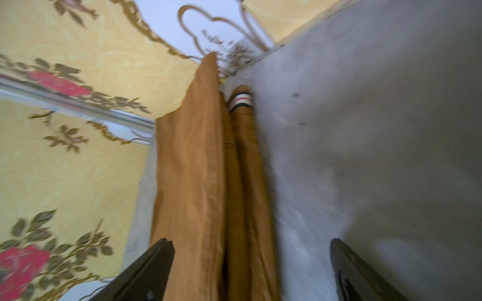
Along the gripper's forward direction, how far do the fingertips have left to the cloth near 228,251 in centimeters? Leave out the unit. 2
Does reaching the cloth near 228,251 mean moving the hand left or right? left
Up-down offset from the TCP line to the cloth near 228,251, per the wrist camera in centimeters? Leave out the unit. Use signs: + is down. 3
